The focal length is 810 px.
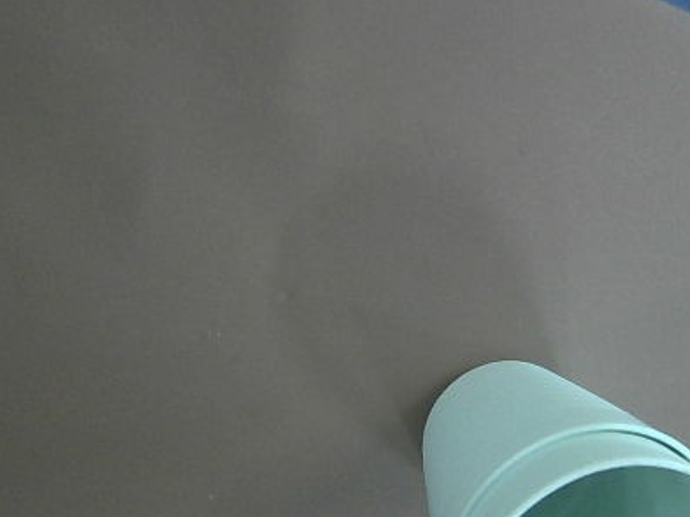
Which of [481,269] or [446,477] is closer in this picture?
[446,477]

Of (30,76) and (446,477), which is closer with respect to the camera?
(446,477)

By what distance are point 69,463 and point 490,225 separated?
6.18 inches

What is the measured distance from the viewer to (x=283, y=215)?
10.40 inches

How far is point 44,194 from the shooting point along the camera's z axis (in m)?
0.257

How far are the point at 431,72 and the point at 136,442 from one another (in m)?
0.153

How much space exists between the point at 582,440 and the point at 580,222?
92 mm

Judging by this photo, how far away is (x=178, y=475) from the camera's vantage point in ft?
0.911

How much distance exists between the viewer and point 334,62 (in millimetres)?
257

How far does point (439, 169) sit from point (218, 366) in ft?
0.317

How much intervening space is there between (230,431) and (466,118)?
0.129m

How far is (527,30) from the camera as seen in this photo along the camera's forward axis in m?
0.259

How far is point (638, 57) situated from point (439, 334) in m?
0.115

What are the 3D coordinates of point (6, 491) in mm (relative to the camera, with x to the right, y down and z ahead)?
(-107, 74, 274)

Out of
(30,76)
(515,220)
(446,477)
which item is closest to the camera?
(446,477)

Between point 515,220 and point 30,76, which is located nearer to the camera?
point 30,76

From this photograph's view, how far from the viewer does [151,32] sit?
0.251 metres

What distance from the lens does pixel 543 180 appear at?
0.883 ft

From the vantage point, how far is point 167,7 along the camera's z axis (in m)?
0.250

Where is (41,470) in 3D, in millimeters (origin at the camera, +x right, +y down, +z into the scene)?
(-97, 68, 273)

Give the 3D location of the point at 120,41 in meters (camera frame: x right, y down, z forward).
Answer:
(-0.066, -0.065, 0.250)

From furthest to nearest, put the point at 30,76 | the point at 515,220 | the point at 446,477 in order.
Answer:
the point at 515,220
the point at 30,76
the point at 446,477

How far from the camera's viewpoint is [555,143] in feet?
0.876
